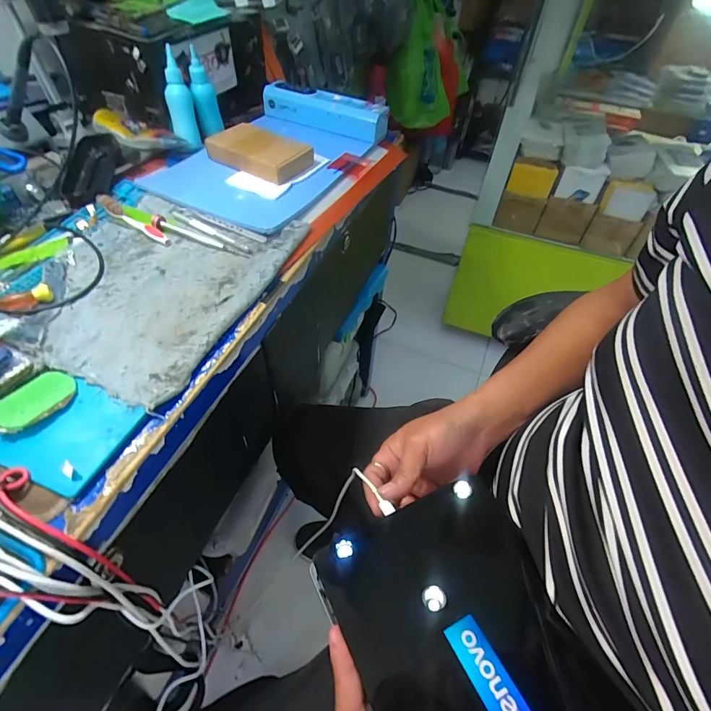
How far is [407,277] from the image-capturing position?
1.74m

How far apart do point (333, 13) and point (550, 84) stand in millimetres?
683

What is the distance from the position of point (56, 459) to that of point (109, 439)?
0.113 feet

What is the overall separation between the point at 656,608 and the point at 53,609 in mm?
377

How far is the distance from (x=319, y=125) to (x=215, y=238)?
0.33m

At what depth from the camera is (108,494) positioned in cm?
28.8

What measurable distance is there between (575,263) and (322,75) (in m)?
0.98

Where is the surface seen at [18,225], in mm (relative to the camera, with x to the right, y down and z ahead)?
(-375, -144, 444)

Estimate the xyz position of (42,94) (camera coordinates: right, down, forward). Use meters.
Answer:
(-0.450, -0.375, 0.573)

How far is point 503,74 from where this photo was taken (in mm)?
2342

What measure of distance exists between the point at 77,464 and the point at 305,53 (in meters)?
1.05

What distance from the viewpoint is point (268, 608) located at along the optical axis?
0.90m

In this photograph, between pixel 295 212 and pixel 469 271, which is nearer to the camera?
pixel 295 212

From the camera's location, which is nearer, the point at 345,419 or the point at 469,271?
the point at 345,419

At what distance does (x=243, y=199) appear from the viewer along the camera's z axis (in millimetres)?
517

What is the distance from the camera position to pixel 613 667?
10.26 inches

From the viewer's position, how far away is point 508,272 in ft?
4.35

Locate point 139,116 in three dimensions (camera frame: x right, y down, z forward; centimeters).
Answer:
(-32.9, -36.3, 60.7)

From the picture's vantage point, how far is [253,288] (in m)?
0.42

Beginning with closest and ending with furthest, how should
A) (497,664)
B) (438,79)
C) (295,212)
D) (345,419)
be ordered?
(497,664) < (295,212) < (345,419) < (438,79)

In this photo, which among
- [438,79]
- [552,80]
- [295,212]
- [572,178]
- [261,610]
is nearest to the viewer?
[295,212]

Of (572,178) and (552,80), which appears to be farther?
(552,80)

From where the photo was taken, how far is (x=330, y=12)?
1.18m
